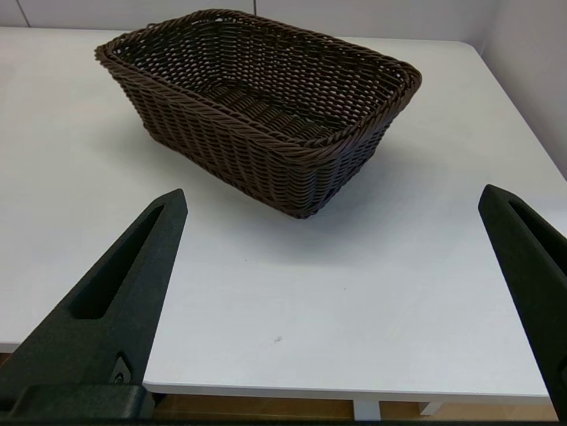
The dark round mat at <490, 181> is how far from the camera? This photo doesn't show any dark round mat.
